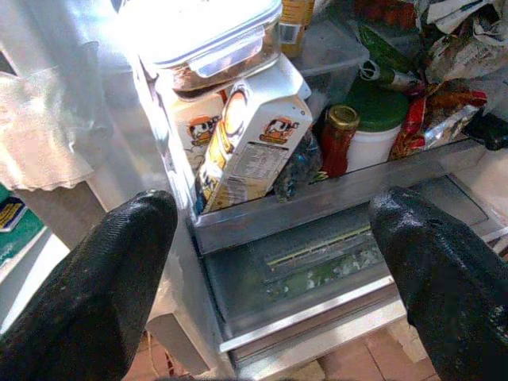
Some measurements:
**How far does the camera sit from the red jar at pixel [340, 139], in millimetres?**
Roughly 392 millimetres

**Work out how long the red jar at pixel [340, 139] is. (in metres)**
Roughly 0.093 metres

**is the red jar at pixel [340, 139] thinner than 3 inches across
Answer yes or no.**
Yes

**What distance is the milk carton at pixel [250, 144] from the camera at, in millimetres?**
Roughly 334 millimetres

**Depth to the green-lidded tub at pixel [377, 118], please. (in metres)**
Roughly 0.404 metres

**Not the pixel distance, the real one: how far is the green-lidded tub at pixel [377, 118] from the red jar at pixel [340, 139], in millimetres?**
Roughly 58 millimetres

